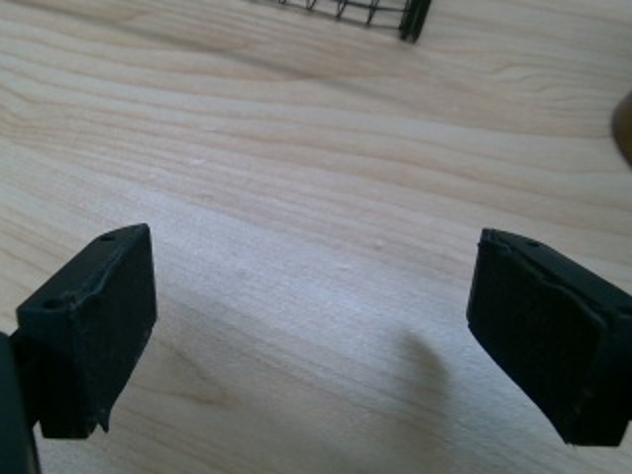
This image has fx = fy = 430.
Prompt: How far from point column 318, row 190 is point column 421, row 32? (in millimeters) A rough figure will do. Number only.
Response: 97

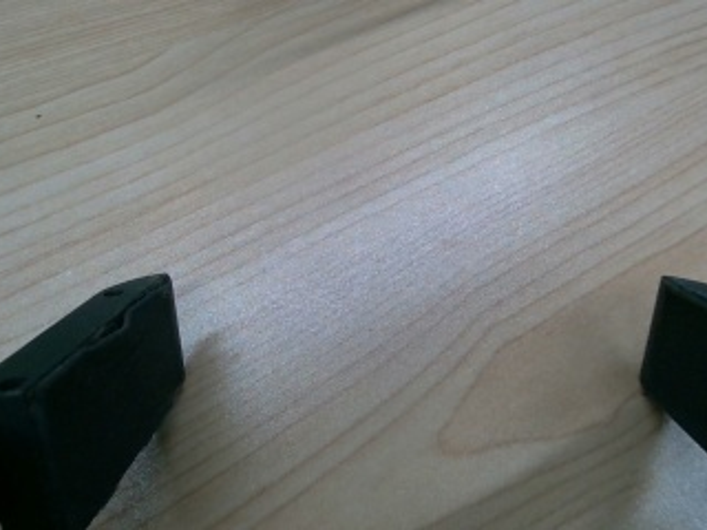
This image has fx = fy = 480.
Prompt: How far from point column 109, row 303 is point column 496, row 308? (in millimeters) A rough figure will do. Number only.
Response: 74

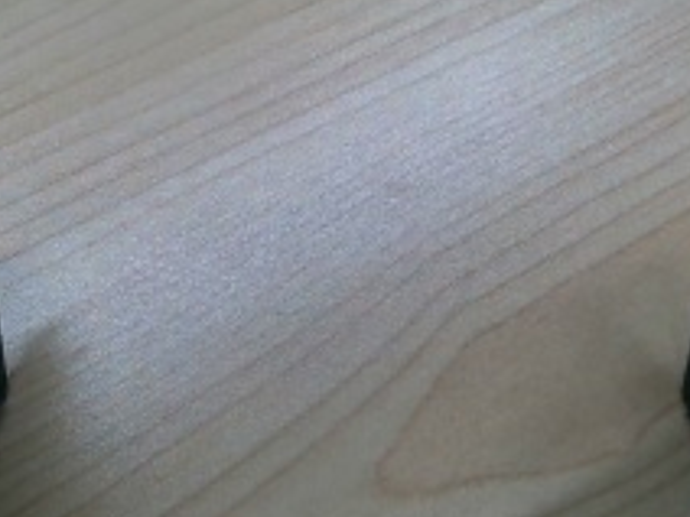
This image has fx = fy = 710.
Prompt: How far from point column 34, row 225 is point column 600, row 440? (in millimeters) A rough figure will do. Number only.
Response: 86

